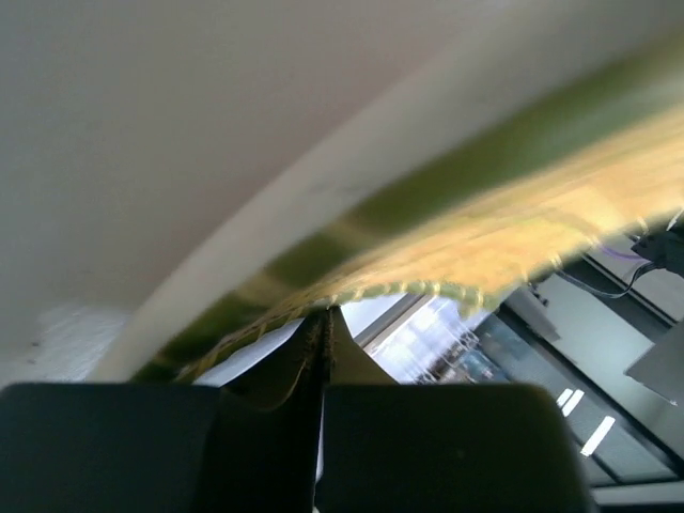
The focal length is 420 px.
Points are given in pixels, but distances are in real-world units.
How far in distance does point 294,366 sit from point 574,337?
316.7cm

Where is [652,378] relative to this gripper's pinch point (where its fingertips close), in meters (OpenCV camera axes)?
(0.594, 0.208, 0.637)

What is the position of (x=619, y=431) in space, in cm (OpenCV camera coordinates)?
(178.9, 110.2, 267.8)

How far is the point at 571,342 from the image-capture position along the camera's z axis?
280.0cm

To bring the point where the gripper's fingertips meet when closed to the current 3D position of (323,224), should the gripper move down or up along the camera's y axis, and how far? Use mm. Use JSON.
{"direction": "up", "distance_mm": 25}

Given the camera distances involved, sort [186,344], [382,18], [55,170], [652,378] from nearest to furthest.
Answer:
[55,170], [382,18], [186,344], [652,378]

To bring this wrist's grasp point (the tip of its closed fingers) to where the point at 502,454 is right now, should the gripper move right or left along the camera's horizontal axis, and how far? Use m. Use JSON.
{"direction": "right", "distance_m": 0.018}

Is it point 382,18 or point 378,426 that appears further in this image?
point 382,18

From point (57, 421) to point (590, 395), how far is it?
330.5 cm

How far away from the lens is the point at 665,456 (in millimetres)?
2549

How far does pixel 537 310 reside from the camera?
9.587ft

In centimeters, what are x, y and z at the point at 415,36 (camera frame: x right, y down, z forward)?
(1.4, -4.3, 8.0)

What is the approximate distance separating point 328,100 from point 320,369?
53 millimetres

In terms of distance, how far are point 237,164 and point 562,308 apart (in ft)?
10.449

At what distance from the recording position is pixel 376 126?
0.302 ft

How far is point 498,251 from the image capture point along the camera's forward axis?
172 millimetres

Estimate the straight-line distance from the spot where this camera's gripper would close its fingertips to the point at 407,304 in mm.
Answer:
105

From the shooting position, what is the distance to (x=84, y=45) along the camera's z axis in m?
0.043

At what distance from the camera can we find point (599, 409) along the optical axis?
8.915 ft

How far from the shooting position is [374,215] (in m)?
0.108

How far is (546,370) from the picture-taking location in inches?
113.23

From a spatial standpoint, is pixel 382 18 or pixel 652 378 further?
pixel 652 378

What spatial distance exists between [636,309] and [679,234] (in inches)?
100.70

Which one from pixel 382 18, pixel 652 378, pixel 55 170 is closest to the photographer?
pixel 55 170

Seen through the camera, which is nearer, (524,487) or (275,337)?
(524,487)

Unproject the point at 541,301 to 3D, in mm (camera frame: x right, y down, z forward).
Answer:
(1391, 289, 2917)
